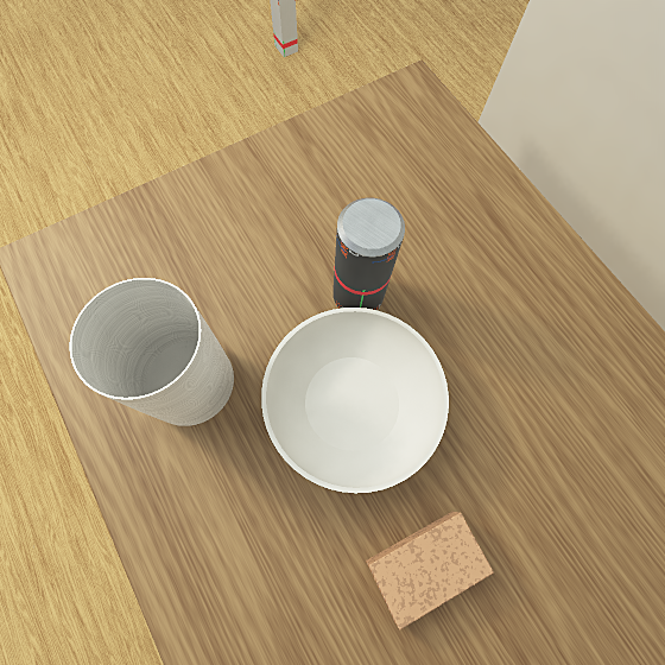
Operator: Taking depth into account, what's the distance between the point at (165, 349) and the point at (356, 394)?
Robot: approx. 0.194 m
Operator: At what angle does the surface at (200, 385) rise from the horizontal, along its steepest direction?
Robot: approx. 90 deg
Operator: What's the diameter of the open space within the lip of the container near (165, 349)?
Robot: approx. 0.086 m
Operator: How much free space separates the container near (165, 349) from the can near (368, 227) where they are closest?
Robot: approx. 0.119 m
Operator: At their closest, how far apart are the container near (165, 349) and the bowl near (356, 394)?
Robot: approx. 0.034 m
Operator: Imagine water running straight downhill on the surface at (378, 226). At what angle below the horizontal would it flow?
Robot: approx. 0 deg
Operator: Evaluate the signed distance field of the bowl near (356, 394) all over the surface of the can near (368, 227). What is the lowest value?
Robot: approx. 0.008 m
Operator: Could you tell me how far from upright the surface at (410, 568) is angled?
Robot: approx. 90 deg
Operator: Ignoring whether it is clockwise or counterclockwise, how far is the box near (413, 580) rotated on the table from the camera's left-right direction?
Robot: approx. 27 deg
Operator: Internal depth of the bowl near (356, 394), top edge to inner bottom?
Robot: approx. 0.040 m
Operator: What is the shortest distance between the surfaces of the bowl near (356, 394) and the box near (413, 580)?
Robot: approx. 0.048 m
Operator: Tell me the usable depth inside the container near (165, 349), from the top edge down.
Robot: approx. 0.133 m
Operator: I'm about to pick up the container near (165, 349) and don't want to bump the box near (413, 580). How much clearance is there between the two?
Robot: approx. 0.186 m
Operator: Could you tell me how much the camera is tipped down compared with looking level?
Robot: approx. 70 deg
